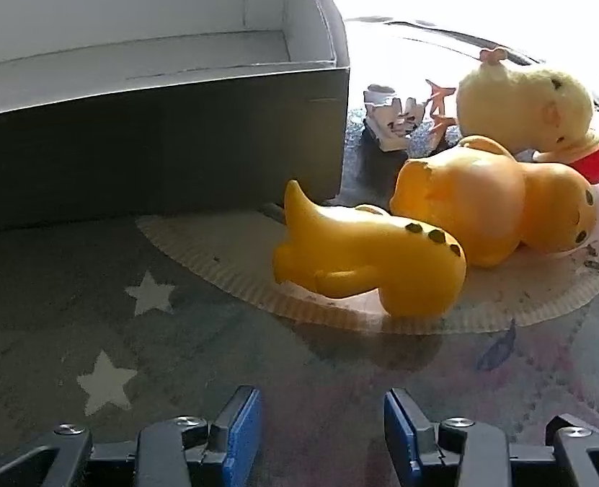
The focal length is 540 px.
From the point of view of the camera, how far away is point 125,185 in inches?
8.71

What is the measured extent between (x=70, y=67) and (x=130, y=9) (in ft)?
0.188

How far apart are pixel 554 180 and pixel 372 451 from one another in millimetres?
134

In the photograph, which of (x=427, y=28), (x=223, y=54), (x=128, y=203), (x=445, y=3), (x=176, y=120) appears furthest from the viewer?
(x=445, y=3)

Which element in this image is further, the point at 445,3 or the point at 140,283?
the point at 445,3

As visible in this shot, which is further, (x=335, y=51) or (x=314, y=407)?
(x=335, y=51)

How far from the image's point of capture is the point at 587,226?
21.0 cm

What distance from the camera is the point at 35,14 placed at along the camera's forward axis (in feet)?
1.058

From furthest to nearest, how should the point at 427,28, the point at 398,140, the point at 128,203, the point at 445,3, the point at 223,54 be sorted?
the point at 445,3, the point at 427,28, the point at 223,54, the point at 398,140, the point at 128,203

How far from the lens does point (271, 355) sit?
192 mm

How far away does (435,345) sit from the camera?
0.196 m

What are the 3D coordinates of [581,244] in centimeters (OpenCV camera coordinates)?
(13.7, -0.1, 23.7)

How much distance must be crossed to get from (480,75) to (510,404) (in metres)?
0.166

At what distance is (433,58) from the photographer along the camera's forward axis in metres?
0.367

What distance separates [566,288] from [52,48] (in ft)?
1.190

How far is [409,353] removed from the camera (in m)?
0.193

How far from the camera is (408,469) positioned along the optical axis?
0.101m

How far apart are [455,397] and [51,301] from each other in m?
0.164

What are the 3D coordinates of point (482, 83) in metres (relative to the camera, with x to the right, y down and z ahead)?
(0.092, -0.083, 0.254)

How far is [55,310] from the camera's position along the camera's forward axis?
201 millimetres

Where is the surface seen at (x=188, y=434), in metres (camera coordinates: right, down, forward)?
(-0.022, 0.038, 0.101)

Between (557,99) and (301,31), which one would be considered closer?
(557,99)

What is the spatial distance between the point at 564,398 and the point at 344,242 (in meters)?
0.102
